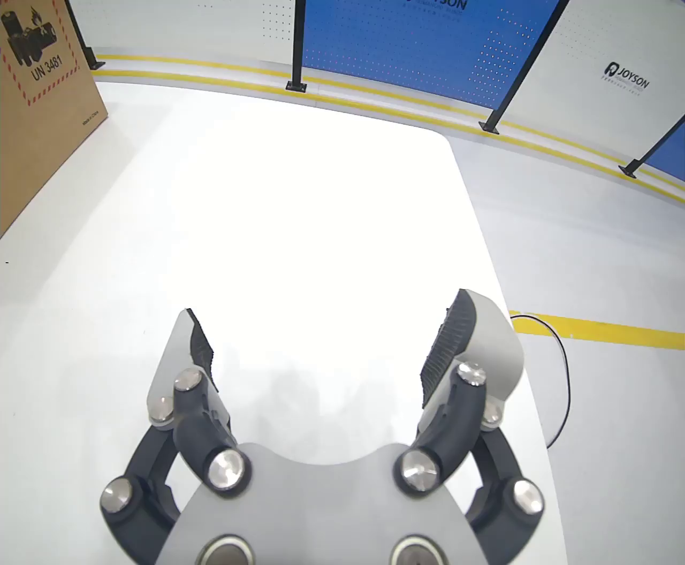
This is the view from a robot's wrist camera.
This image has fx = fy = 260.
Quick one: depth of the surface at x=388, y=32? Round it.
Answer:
I'd estimate 155cm.
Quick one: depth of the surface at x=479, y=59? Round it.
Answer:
I'd estimate 161cm.
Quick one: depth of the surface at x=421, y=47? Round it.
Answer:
I'd estimate 160cm.
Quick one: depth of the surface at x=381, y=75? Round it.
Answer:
I'd estimate 178cm.
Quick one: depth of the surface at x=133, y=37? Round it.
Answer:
I'd estimate 161cm.
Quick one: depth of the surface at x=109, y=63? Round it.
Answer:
I'd estimate 148cm.
